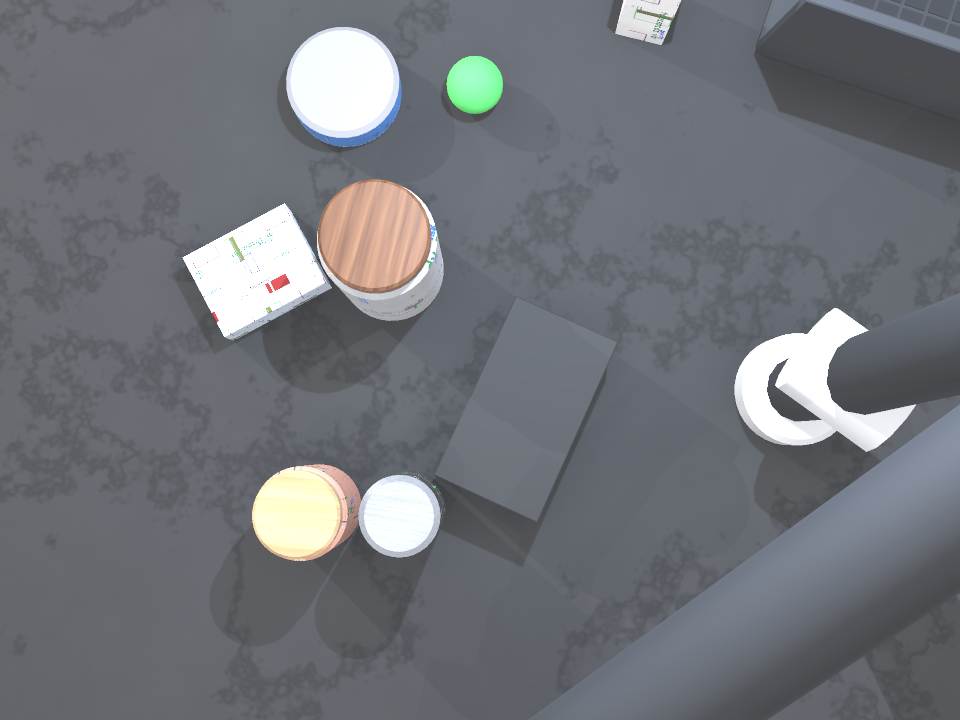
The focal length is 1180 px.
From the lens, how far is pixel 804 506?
0.888 meters

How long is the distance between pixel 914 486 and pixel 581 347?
18.49 inches

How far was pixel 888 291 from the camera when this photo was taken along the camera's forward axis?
2.953ft

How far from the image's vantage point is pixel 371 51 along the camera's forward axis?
0.880m

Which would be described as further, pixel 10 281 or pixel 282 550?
pixel 10 281

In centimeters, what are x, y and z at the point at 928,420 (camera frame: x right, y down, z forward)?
(34.0, 4.6, 89.3)

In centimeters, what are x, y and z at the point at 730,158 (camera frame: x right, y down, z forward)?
(19.3, -15.6, 90.8)

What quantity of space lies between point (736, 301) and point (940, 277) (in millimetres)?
158

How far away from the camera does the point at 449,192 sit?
0.907m

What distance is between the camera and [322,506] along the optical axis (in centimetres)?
77.4

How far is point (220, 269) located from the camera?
34.29 inches

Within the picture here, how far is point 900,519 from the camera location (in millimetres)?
369

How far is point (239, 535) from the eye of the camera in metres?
0.888

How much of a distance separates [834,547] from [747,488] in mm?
518

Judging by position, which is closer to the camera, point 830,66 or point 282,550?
point 282,550

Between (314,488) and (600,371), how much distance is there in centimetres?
21.6

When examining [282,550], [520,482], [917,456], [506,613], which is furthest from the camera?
[506,613]
